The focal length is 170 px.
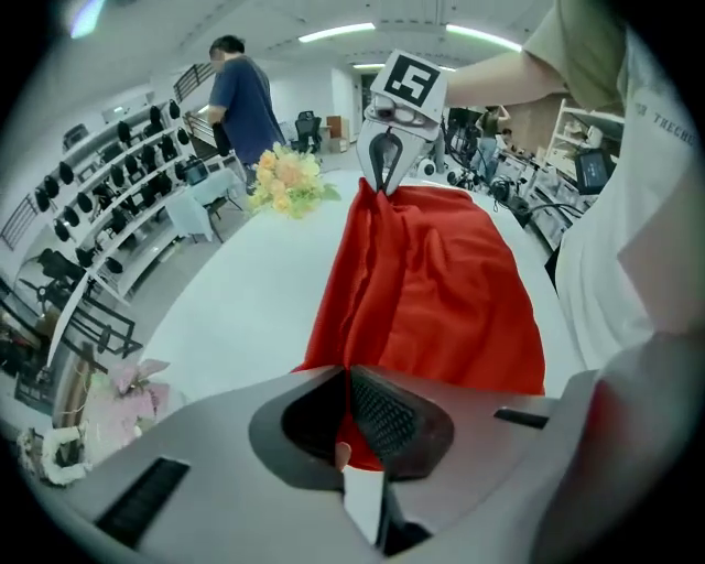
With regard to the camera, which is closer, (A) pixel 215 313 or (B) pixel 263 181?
(A) pixel 215 313

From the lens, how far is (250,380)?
0.141 meters

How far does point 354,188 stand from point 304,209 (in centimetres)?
15.2

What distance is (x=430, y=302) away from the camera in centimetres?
15.1

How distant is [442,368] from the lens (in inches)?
4.83

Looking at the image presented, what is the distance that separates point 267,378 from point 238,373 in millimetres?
35

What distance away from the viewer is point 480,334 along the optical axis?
138 millimetres

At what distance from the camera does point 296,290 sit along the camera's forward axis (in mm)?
207

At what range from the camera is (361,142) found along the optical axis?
7.71 inches

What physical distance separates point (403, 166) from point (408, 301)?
0.628 ft

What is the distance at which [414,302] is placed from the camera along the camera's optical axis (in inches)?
5.95

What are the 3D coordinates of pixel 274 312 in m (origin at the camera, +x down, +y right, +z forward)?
(0.036, -0.089, 0.188)

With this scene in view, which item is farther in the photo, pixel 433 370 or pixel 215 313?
pixel 215 313

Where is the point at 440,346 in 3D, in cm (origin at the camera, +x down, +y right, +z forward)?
(5.9, 8.3, 13.5)

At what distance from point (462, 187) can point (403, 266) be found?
2350 millimetres

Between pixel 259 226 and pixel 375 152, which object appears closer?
pixel 375 152

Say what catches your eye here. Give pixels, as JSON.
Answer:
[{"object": "blue shirt", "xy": [243, 100]}]

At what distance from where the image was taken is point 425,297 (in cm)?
15.4
